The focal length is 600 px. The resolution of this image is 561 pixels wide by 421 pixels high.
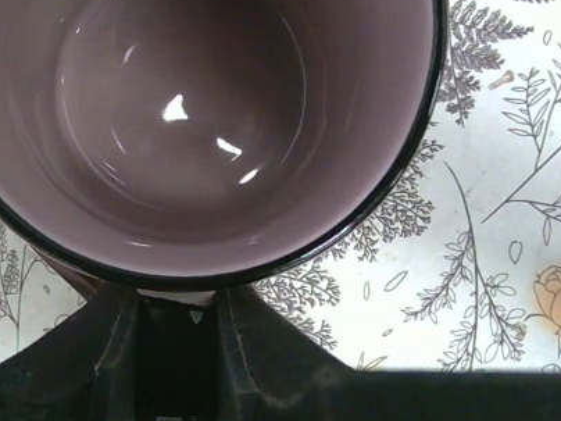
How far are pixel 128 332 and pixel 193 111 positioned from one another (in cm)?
6.7

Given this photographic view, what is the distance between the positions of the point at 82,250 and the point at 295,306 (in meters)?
0.102

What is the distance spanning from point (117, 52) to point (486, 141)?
0.124 metres

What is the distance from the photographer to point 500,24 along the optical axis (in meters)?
0.206

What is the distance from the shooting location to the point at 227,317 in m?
0.098

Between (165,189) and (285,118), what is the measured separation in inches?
1.32

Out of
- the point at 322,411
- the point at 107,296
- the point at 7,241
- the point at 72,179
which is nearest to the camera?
the point at 322,411

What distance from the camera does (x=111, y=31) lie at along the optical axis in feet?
0.449

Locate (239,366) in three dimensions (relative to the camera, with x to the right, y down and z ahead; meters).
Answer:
(-0.006, 0.020, 0.078)

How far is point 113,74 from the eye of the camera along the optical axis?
138 mm

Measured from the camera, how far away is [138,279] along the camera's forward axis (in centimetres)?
10.1

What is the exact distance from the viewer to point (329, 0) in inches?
5.02

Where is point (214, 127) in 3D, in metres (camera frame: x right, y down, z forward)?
(-0.016, -0.020, 0.143)

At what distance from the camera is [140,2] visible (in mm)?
138

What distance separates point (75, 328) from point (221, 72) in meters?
0.076

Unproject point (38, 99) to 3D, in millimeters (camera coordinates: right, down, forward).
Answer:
(-53, -24, 124)

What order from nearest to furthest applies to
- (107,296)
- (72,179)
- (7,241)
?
(107,296) < (72,179) < (7,241)

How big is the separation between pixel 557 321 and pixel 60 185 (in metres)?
0.159

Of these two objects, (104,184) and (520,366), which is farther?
(520,366)

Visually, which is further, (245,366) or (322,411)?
(245,366)

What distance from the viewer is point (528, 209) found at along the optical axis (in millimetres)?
203

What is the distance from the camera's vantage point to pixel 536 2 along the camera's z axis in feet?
0.682
